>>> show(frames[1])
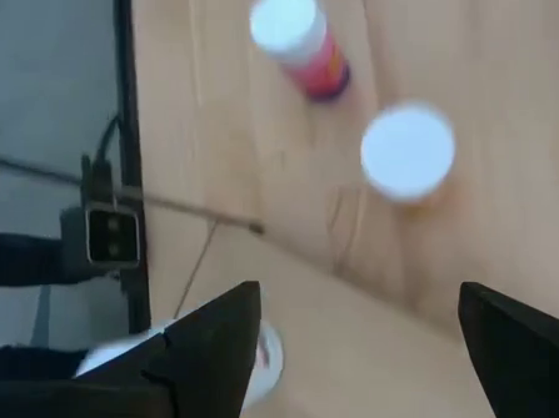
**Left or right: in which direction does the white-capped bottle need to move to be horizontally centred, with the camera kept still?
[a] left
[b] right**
a

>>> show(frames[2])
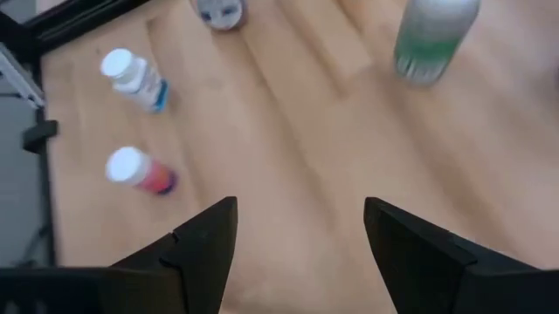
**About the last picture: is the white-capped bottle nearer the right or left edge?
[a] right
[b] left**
b

